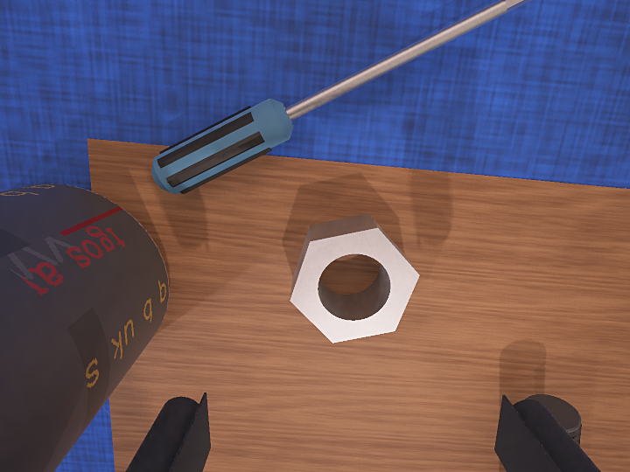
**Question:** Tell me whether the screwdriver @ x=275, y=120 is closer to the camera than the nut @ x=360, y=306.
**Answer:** Yes

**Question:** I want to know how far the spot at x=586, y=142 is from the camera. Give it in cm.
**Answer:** 13.2cm

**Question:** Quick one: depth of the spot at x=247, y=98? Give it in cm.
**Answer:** 12.6cm

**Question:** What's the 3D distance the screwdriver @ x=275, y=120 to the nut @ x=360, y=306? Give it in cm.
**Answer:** 7.2cm

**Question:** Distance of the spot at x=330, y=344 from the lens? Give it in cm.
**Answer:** 15.4cm

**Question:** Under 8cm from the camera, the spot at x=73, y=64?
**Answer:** No

